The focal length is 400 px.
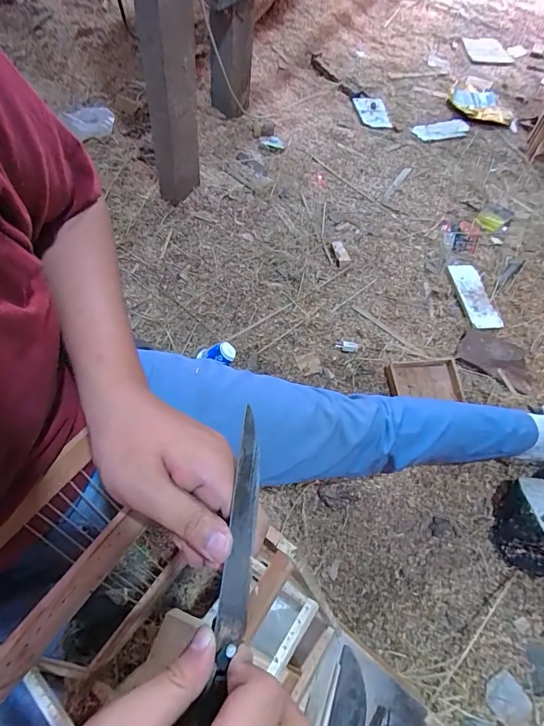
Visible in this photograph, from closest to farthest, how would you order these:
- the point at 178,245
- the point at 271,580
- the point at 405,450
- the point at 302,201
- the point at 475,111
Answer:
the point at 271,580, the point at 405,450, the point at 178,245, the point at 302,201, the point at 475,111

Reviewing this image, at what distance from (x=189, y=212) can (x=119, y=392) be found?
3.052ft

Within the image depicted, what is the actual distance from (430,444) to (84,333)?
0.606 metres

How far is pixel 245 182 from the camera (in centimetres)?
119.1

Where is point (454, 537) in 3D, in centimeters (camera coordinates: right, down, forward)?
(36.6, 34.9, 79.8)

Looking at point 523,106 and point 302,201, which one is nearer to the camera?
point 302,201

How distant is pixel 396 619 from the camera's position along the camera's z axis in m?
0.714

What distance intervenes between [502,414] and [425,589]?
0.357 metres

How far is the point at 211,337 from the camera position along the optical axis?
3.104ft

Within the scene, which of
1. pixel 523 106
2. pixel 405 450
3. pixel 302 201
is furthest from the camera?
pixel 523 106

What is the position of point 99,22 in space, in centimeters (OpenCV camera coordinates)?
(-57.9, -113.7, 133.1)

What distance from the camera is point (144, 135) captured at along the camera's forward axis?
1.183 metres

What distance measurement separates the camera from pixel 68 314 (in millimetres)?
294

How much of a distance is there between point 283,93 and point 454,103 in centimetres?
68.1

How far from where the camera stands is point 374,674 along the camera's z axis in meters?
0.497

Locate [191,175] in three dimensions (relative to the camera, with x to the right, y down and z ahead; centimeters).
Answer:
(-21.1, -49.2, 104.5)

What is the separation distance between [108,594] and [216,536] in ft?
1.946

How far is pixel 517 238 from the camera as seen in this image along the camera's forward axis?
1.241 metres

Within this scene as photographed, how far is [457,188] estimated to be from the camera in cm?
137.6

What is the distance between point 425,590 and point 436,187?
1.230 meters

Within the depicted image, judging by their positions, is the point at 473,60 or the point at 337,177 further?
the point at 473,60

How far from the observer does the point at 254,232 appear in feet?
3.660

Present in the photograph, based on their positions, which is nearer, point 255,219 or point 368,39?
point 255,219
